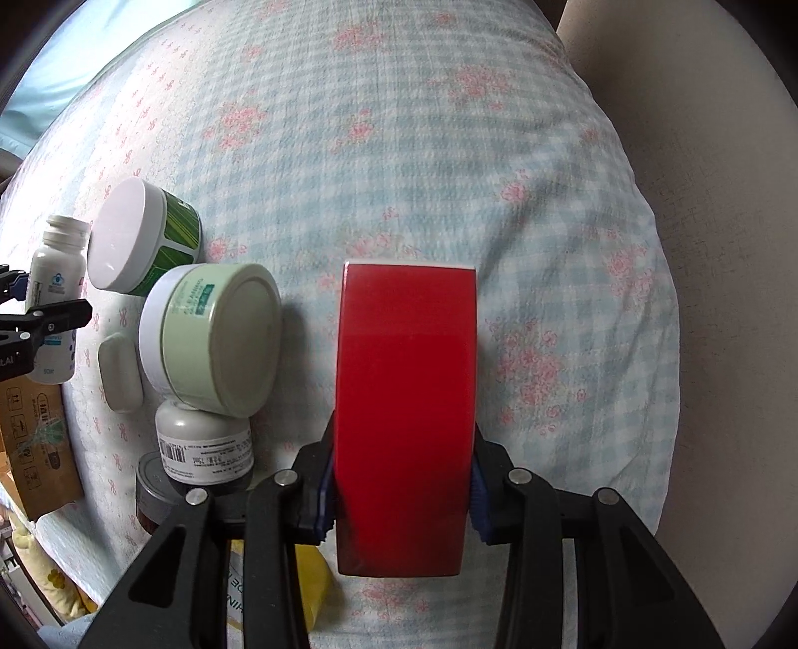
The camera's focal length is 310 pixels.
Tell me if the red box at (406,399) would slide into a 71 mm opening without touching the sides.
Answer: yes
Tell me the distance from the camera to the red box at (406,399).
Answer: around 86 mm
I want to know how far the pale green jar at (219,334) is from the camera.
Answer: around 100 mm
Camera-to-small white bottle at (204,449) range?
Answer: around 118 mm
